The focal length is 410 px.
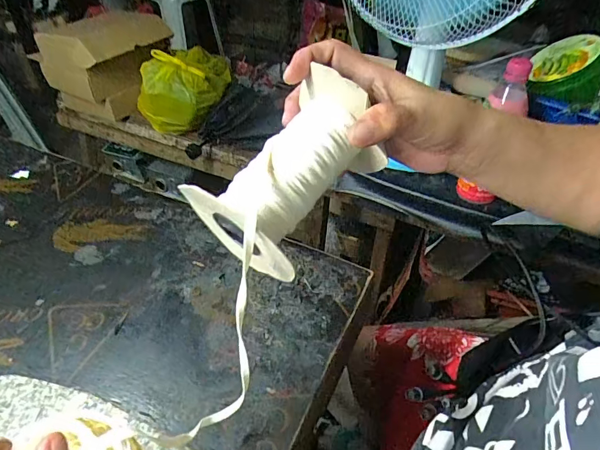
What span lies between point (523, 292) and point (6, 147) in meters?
1.051

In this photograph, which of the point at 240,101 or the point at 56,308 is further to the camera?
the point at 240,101

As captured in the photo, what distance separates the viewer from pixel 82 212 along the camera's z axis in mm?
501

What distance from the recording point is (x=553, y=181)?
12.60 inches

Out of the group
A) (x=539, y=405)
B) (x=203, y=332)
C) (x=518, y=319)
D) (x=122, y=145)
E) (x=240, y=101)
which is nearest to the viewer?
(x=539, y=405)

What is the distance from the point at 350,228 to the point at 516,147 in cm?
84.6

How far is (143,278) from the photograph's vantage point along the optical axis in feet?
1.383

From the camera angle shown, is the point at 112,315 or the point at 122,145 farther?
the point at 122,145

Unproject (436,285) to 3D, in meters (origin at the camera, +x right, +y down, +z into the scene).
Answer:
(0.341, 0.152, 1.014)

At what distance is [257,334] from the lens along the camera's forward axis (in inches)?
14.57

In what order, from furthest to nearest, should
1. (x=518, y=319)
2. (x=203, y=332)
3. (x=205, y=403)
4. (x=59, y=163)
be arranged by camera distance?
(x=518, y=319) > (x=59, y=163) > (x=203, y=332) > (x=205, y=403)

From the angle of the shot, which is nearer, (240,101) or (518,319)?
(518,319)

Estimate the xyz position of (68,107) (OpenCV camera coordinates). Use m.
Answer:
(-0.774, -0.393, 1.359)

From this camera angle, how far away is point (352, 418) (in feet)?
3.051

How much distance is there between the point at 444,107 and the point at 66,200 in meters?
0.466

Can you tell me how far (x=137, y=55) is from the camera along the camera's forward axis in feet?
3.644

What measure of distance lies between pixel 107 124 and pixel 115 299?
108.9 cm

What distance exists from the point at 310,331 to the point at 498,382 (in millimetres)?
175

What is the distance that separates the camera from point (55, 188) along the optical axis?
53.4 cm

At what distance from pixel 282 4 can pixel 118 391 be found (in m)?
2.628

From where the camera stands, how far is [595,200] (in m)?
0.331

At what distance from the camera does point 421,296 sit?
102.9 cm

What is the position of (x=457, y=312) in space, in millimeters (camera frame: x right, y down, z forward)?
(391, 217, 1005)
